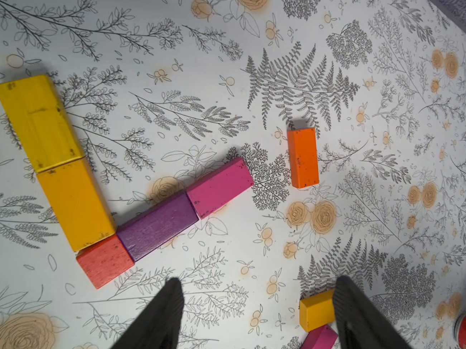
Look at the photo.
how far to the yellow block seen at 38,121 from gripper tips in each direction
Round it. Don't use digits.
left six inches, up one inch, forward four inches
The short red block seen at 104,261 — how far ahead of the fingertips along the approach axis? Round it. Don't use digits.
three inches
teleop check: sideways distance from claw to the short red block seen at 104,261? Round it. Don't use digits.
left five inches
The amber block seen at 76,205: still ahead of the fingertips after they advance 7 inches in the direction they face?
no
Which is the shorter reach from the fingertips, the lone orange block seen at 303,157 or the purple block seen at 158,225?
the purple block
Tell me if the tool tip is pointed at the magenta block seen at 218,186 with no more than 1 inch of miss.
no
